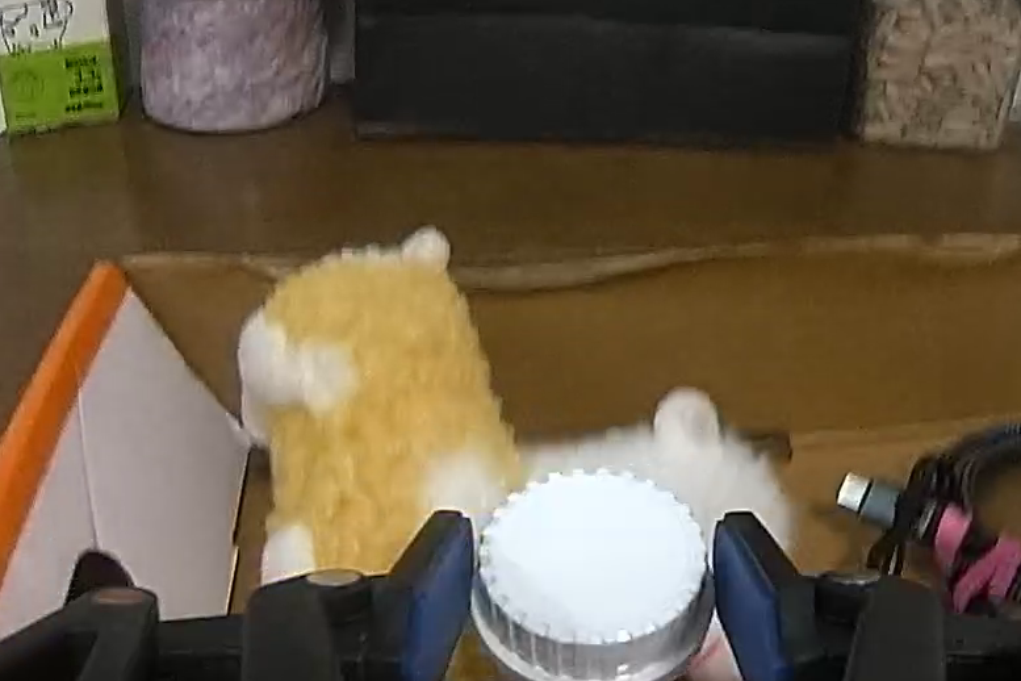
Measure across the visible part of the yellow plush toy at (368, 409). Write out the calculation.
Real size ≈ 5.3 cm
Edge pixels: (265, 445), (487, 368)
Size in pixels = √((487 - 265)² + (445 - 368)²) = 235 px
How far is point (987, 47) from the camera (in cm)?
50.2
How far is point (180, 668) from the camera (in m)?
0.093
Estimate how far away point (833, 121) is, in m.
0.507
